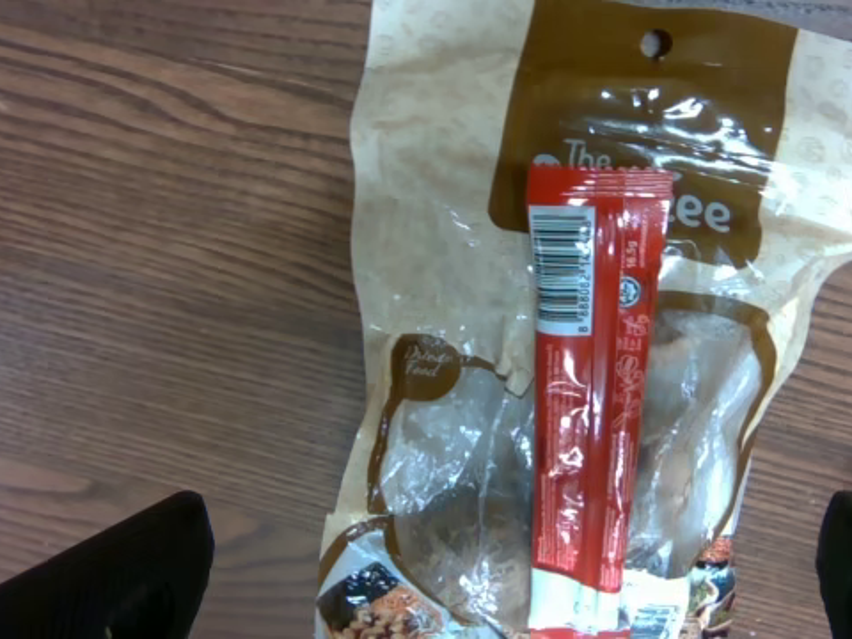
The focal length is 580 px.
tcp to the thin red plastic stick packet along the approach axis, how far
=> 0.063 m
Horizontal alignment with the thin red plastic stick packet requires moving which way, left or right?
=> Right
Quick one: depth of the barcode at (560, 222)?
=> 0.138 m
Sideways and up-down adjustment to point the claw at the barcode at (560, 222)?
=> Right 0.014 m, then up 0.032 m
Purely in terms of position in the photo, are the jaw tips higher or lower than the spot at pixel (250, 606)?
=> Higher
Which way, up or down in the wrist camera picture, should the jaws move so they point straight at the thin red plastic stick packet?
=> Up
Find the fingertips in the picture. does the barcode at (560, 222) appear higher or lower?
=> Higher
